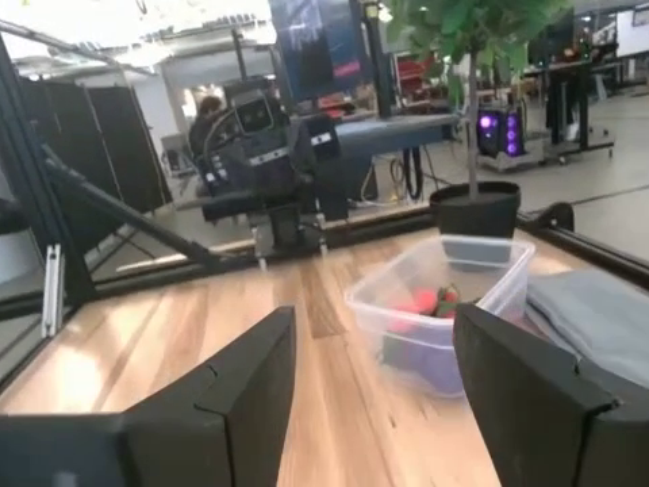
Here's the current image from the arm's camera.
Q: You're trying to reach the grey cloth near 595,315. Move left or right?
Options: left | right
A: right
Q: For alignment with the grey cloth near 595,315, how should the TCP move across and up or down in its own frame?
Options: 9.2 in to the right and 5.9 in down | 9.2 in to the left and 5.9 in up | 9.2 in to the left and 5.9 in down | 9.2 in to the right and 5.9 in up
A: 9.2 in to the right and 5.9 in down
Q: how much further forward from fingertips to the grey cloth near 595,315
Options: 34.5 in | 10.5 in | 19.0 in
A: 10.5 in
